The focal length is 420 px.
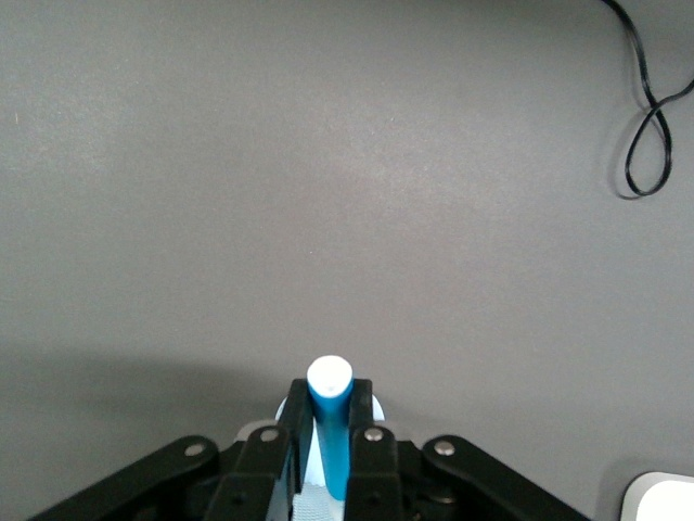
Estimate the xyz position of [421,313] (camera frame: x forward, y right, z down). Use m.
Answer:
(0.315, 0.053, 0.038)

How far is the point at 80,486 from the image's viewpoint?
0.286 m

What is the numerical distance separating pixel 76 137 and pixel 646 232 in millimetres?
437

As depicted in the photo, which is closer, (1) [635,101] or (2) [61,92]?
(2) [61,92]

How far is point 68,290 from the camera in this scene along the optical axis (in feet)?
0.937

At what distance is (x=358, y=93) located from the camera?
12.21 inches

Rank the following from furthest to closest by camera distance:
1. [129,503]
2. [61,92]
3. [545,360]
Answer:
1. [545,360]
2. [61,92]
3. [129,503]

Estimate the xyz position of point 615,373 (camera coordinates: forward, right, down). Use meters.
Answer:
(0.333, 0.212, 0.089)

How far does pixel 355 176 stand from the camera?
1.015 ft

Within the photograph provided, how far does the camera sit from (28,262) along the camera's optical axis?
28.3cm

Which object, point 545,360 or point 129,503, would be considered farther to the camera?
point 545,360

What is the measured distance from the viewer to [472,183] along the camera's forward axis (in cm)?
32.0

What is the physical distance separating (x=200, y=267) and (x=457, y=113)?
22.2 cm

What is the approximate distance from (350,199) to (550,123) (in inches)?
6.70

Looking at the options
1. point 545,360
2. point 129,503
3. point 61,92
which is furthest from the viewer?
point 545,360

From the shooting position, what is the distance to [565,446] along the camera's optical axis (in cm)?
32.7

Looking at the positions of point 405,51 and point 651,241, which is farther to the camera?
point 651,241

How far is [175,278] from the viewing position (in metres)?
0.294

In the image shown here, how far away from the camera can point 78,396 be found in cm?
28.6

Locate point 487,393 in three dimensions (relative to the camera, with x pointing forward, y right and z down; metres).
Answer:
(0.320, 0.105, 0.100)

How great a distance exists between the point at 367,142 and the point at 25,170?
237 millimetres

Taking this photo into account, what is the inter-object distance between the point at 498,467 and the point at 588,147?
310 millimetres

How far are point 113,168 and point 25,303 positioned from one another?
10.9cm
